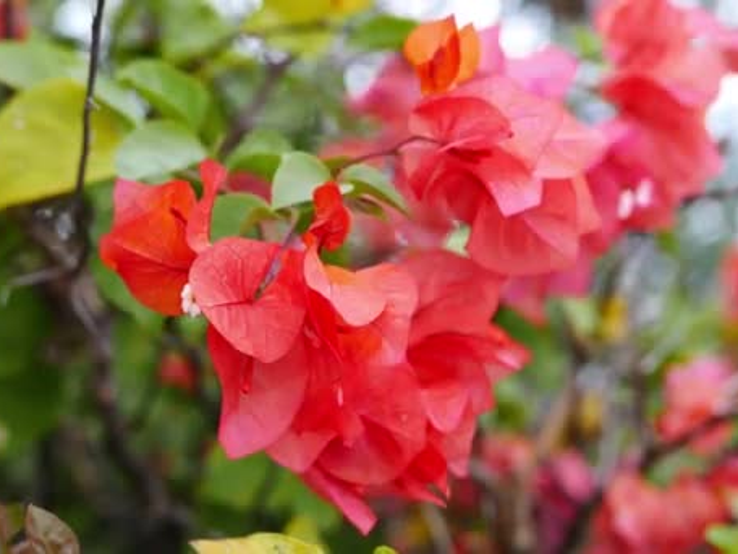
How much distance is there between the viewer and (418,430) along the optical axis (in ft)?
1.24

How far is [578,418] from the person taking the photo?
941 mm

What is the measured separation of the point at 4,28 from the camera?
634mm

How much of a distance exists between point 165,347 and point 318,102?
0.61 ft

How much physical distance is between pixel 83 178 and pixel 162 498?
305 mm

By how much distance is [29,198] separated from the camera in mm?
477

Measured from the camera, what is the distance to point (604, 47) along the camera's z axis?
580 mm

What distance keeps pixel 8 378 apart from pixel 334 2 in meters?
0.29

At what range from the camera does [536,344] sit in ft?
2.53

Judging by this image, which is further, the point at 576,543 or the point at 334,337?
the point at 576,543

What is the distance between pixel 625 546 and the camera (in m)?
0.74

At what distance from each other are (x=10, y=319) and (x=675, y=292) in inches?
25.8

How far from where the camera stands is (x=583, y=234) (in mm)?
451

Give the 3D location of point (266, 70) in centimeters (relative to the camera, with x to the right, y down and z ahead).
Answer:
(-6, -12, 68)

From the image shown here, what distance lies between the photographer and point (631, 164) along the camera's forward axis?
49 centimetres

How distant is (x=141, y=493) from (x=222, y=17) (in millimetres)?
304

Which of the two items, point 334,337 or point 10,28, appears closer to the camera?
point 334,337

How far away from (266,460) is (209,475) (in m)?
0.05

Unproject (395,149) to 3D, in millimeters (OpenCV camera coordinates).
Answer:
(10, -47, 413)

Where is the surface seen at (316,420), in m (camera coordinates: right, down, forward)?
(-0.02, 0.05, 0.37)

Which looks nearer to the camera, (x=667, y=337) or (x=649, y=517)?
(x=649, y=517)

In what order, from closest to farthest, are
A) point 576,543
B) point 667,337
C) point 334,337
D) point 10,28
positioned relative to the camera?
point 334,337, point 10,28, point 576,543, point 667,337

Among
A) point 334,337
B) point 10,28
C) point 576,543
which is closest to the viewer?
point 334,337
